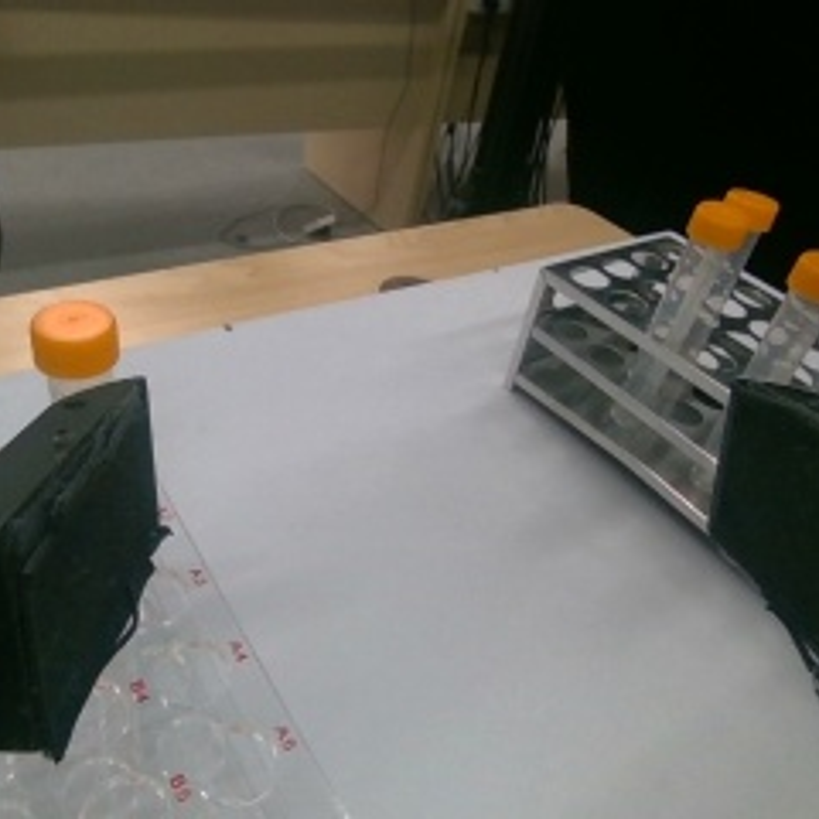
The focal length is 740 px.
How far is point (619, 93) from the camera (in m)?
1.336
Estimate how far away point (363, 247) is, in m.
0.550
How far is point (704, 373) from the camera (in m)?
0.302
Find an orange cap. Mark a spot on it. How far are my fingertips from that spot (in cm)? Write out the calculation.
Where the fingertips would meet: at (423, 422), depth ≈ 11.2 cm
Orange cap: at (73, 325), depth ≈ 18.5 cm
Forward = object depth - fingertip depth = 18.5 - 11.2 = 7.3 cm
Right of the fingertips ≈ -8.1 cm
Down from the fingertips ≈ -2.3 cm
Distance = √(forward² + right² + down²) = √(7.3² + (-8.1)² + (-2.3)²) = 11.1 cm
